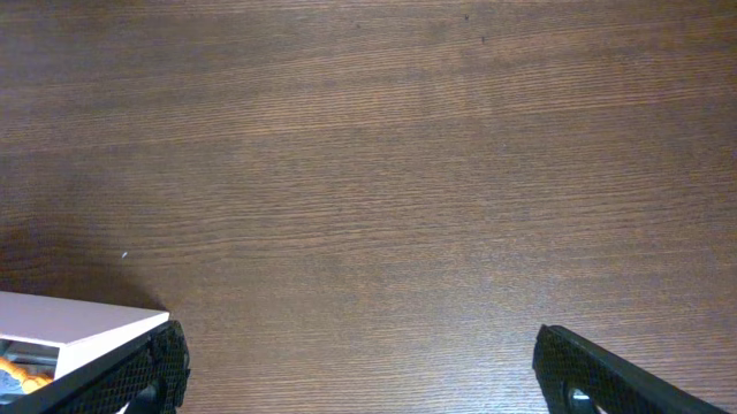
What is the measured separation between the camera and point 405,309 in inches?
11.77

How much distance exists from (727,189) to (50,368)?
0.511 meters

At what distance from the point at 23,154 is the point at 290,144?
234mm

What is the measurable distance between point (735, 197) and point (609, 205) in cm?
10.3

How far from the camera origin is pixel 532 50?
32.5 cm

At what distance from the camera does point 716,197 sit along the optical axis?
1.005 feet

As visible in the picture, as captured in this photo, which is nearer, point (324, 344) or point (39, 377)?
point (39, 377)

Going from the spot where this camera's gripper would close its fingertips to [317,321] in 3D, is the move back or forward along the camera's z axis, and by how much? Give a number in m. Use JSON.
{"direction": "forward", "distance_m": 0.204}

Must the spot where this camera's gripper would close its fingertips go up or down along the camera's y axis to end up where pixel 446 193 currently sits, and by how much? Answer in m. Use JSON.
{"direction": "up", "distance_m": 0.045}

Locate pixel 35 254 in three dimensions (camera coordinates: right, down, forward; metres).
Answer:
(-0.277, 0.041, 0.310)

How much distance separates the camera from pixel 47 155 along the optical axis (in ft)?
1.052

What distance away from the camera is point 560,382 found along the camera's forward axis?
0.278 feet

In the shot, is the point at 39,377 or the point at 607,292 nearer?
the point at 39,377

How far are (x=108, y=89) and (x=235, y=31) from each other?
0.403 feet

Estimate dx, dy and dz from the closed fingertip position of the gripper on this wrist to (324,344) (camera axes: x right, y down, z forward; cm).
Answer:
(-3.2, 7.6, 20.2)

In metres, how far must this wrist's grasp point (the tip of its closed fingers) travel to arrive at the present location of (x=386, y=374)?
0.222

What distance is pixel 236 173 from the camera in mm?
316

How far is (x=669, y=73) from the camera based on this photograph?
1.050ft

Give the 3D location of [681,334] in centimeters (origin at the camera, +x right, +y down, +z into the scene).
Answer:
(25.0, 10.2, 29.3)

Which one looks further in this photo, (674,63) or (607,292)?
(674,63)

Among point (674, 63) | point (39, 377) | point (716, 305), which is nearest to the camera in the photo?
point (39, 377)

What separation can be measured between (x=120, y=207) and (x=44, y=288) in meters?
0.089

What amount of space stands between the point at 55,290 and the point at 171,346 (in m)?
0.306

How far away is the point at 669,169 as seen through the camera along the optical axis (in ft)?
1.016

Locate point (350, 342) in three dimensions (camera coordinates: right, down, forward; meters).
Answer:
(-0.011, 0.109, 0.297)

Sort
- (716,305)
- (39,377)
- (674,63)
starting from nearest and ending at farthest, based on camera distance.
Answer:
1. (39,377)
2. (716,305)
3. (674,63)

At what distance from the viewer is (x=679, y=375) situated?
289 mm
